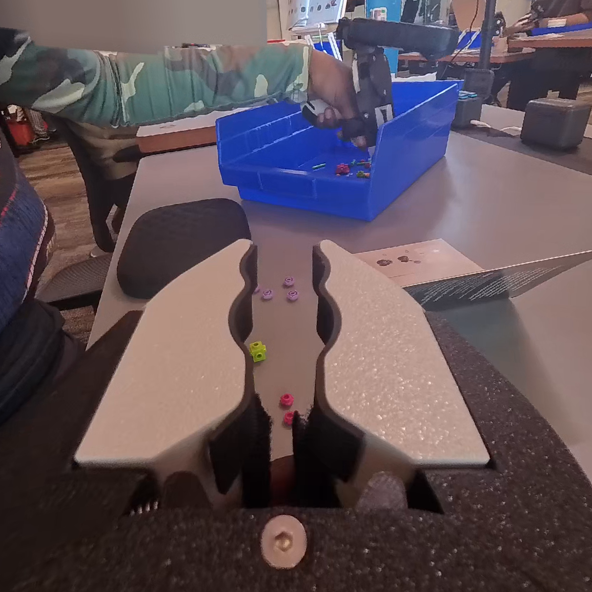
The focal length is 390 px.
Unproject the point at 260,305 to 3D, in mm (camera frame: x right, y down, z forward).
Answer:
(-29, 7, 314)

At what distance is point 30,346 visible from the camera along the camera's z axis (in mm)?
277

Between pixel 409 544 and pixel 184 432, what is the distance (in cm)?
3.8

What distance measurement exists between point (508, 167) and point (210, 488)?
578mm

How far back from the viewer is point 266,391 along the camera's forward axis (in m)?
0.24

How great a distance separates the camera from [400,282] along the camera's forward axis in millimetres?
318

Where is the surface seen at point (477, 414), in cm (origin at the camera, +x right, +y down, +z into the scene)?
(3.3, 2.1, 7.3)

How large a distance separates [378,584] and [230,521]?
0.064 ft

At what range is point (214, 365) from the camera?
0.08m

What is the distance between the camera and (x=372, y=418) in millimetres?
72

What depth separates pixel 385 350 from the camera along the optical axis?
85 millimetres

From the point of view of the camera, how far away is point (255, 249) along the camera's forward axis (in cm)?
12.0

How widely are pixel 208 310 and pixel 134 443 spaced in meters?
0.04

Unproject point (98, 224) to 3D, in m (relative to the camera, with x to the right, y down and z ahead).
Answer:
(-0.612, -0.223, 1.194)

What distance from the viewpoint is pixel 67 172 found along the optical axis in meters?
3.57

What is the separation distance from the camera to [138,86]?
1.410 feet
